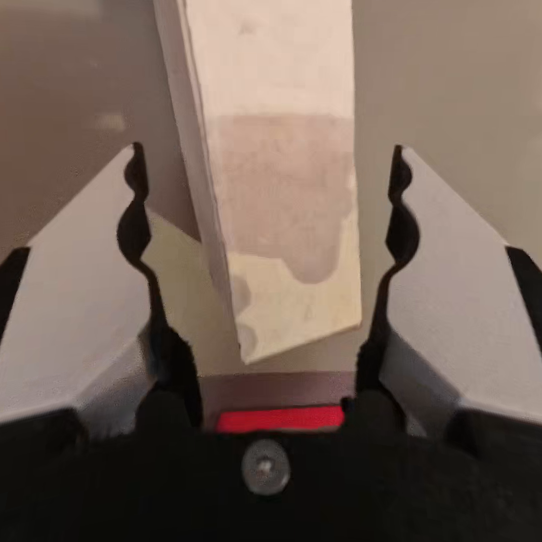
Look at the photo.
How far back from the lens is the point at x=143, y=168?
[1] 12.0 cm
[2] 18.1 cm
1

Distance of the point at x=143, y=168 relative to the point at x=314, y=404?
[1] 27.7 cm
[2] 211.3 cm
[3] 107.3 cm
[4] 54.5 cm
1

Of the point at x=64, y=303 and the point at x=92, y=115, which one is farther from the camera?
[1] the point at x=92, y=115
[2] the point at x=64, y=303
1

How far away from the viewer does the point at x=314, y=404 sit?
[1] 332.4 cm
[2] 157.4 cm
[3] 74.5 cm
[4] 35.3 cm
4

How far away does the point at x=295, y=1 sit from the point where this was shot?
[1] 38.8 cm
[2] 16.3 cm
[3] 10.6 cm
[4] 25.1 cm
3

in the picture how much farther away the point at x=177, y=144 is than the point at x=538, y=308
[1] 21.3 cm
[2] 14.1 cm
2

